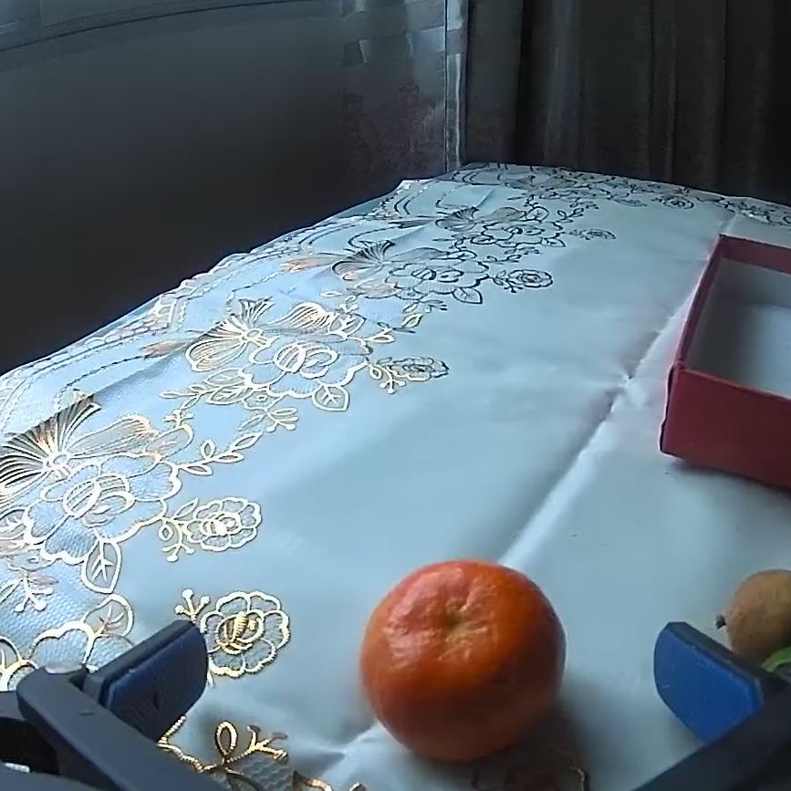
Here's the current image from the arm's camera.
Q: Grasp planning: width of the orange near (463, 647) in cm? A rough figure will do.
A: 4 cm
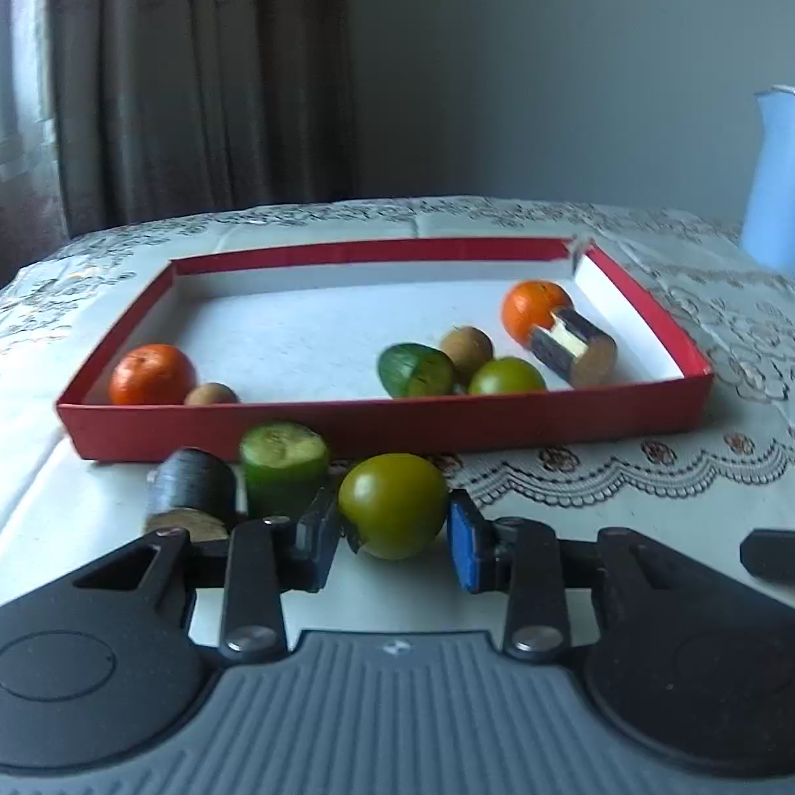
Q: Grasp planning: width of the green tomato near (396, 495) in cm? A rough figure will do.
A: 3 cm
